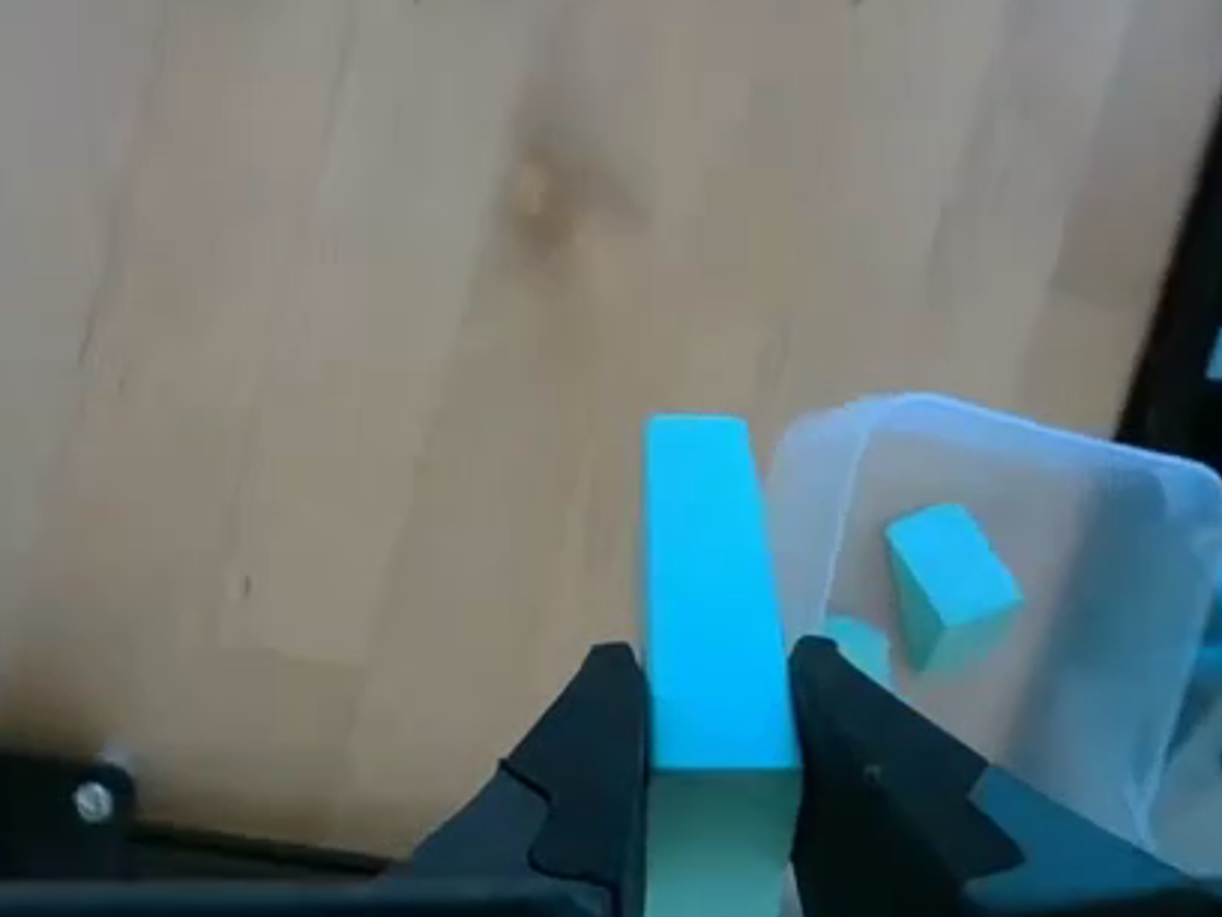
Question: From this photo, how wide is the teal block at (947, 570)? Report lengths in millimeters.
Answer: About 39mm.

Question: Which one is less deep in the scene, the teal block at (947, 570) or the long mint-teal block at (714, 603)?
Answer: The long mint-teal block.

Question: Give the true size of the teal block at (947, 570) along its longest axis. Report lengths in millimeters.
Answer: About 54mm.

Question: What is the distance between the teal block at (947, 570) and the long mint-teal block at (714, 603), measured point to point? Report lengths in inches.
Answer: About 9.3in.

